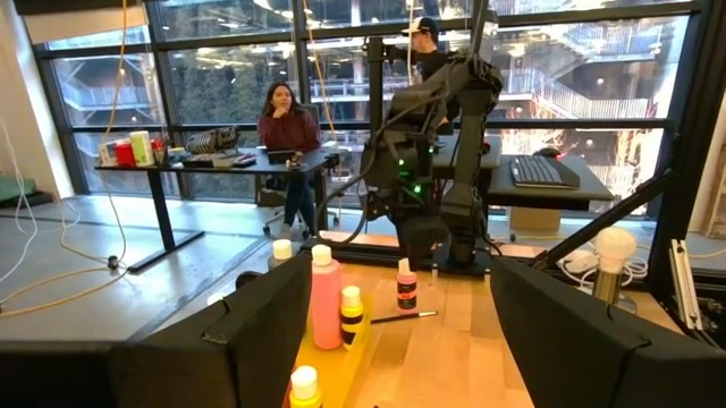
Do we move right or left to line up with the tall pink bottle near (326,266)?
left
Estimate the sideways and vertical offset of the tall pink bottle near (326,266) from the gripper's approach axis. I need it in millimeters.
left 71; down 212
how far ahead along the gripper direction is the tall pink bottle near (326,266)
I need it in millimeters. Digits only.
383
